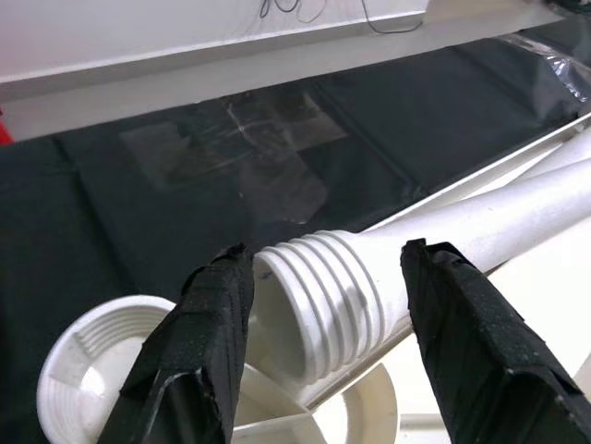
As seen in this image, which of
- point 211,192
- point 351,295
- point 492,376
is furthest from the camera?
point 211,192

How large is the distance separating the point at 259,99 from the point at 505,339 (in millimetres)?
252

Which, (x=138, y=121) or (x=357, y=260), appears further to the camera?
(x=138, y=121)

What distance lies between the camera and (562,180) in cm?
19.1

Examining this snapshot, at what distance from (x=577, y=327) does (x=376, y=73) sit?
249mm

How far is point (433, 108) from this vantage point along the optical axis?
0.325 meters

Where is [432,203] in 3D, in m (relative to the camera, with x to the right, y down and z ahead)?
(0.087, -0.009, 0.235)

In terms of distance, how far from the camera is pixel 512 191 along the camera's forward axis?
0.186 meters

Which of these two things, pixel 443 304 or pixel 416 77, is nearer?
pixel 443 304

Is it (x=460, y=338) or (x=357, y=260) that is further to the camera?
(x=357, y=260)

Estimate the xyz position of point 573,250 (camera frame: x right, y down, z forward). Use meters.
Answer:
(0.174, 0.021, 0.232)

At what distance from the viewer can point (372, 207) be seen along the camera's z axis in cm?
23.9

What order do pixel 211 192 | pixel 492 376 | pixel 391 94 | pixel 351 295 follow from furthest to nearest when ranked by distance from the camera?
pixel 391 94 > pixel 211 192 > pixel 351 295 > pixel 492 376

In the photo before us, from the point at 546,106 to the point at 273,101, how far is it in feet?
0.924

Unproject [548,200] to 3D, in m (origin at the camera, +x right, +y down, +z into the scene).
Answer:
(0.126, -0.008, 0.184)

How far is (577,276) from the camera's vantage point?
219 mm

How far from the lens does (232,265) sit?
0.086m

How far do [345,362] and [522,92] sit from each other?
14.86 inches

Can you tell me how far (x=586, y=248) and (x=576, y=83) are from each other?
0.281 m

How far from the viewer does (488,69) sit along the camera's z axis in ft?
1.284

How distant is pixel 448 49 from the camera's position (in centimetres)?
39.9

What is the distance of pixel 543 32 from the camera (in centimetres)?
48.9

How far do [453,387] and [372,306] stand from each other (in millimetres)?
41
